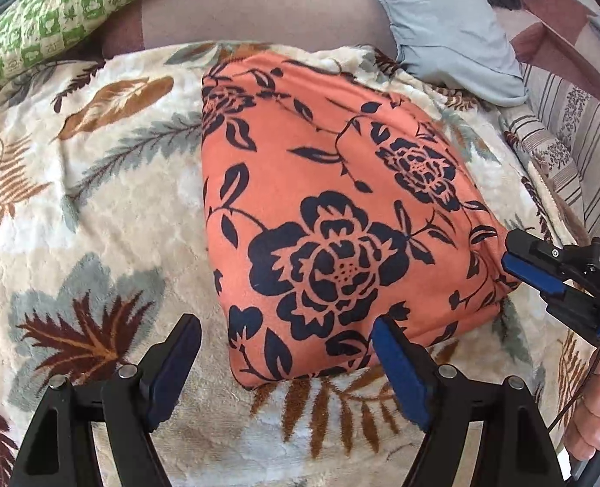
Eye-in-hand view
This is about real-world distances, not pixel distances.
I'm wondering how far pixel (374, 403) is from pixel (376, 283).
About 82 mm apart.
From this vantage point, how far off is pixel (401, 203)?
About 157 mm.
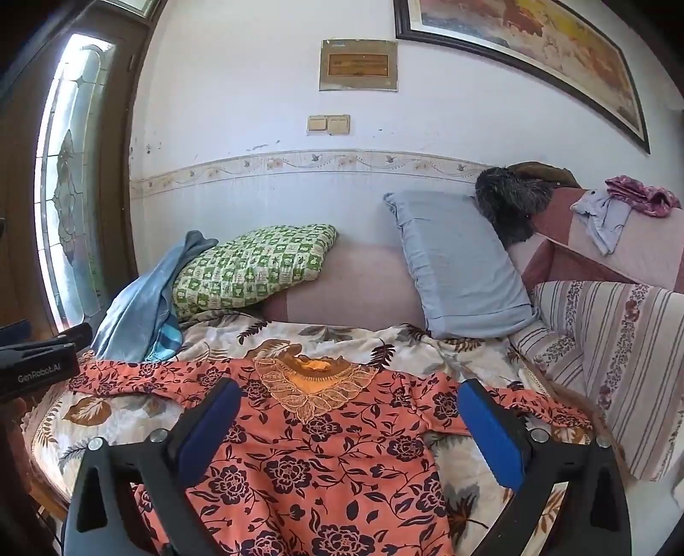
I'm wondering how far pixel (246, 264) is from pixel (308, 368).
About 375 mm apart.
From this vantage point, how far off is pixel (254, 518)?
About 248 mm.
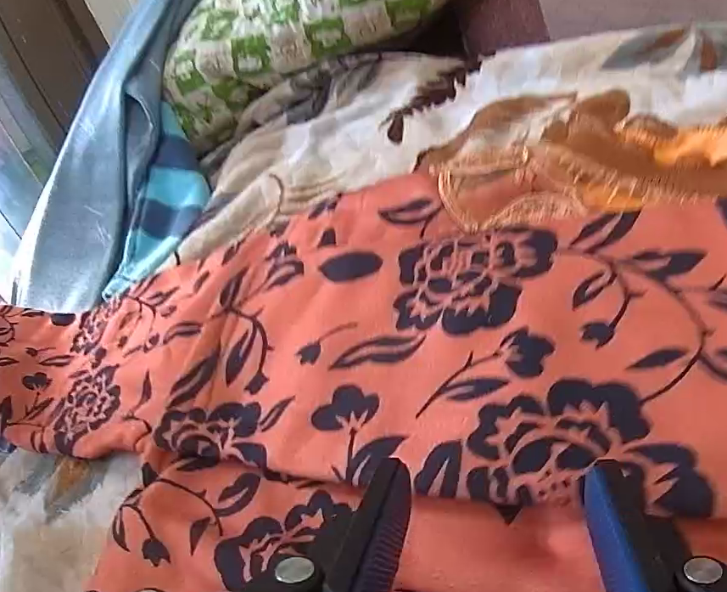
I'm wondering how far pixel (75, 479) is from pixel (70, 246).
About 310 mm apart.
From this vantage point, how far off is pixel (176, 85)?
About 486 mm.
